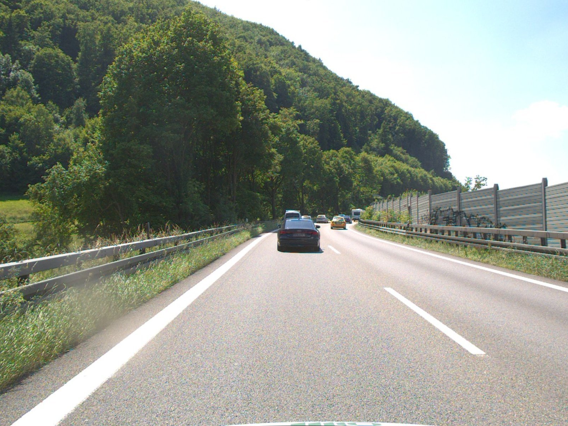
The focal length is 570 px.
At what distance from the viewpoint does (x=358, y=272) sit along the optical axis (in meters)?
15.7

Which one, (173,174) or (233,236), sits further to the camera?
(173,174)

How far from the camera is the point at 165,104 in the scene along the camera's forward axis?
41699 millimetres

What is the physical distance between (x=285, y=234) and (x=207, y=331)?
53.4 feet

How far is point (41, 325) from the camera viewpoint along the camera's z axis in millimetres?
6046

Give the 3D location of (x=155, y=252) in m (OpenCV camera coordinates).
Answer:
(-2.89, 0.84, 13.00)

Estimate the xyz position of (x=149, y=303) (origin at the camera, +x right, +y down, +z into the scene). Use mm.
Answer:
(-2259, 1458, 9760)

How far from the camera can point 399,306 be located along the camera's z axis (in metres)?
9.67

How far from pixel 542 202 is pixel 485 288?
1738 centimetres

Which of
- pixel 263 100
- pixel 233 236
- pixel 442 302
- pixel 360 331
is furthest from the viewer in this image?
pixel 263 100

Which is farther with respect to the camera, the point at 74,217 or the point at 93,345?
the point at 74,217

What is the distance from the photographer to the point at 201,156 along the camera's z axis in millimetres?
57791

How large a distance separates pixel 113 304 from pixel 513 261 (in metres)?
13.6

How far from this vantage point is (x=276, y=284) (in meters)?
12.6

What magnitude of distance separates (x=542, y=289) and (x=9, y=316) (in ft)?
33.5

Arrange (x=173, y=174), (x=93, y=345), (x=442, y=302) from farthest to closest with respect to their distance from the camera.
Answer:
1. (x=173, y=174)
2. (x=442, y=302)
3. (x=93, y=345)

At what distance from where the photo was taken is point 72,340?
6.70m

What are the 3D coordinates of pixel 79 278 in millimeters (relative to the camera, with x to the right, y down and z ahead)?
(-2922, 899, 8317)

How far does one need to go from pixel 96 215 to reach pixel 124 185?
297 centimetres

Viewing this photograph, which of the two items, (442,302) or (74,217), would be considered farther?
(74,217)

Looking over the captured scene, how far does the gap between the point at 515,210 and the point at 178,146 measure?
26253 mm

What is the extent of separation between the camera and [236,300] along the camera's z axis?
10.3m

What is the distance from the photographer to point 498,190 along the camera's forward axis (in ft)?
102
